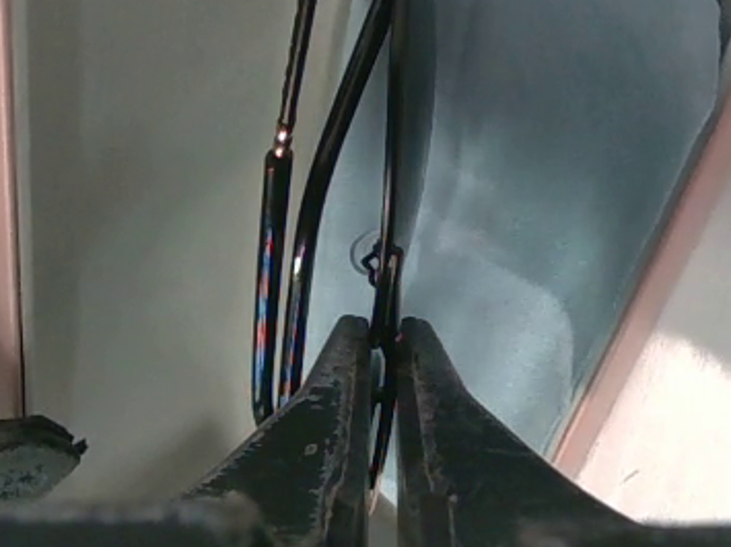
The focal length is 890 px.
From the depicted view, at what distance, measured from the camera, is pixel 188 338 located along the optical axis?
187 mm

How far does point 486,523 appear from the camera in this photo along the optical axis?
0.070 meters

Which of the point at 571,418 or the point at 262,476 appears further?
the point at 571,418

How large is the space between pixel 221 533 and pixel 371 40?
0.116 m

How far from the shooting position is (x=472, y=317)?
0.578 feet

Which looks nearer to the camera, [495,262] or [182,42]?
[182,42]

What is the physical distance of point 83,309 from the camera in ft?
0.503

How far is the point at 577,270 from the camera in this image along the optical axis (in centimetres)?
15.4

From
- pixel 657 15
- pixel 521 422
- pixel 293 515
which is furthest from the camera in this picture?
pixel 521 422

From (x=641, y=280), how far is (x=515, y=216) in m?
0.026

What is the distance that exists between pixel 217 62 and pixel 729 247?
89 millimetres

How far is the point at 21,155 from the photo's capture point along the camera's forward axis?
0.120 meters

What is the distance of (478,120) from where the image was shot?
6.22 inches

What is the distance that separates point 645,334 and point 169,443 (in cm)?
10.7

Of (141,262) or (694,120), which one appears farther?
(141,262)

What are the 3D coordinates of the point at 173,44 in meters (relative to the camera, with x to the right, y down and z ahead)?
(-0.030, -0.037, 0.140)

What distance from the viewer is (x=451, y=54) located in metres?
0.157

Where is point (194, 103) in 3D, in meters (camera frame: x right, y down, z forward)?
(-0.029, -0.029, 0.152)

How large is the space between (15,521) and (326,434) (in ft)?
0.200

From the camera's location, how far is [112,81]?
0.436ft

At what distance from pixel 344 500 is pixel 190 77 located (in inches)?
3.60

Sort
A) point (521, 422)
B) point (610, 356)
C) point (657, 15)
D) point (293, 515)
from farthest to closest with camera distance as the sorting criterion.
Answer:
point (521, 422)
point (610, 356)
point (657, 15)
point (293, 515)

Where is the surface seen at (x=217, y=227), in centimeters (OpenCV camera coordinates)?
(-2.9, -0.9, 17.6)
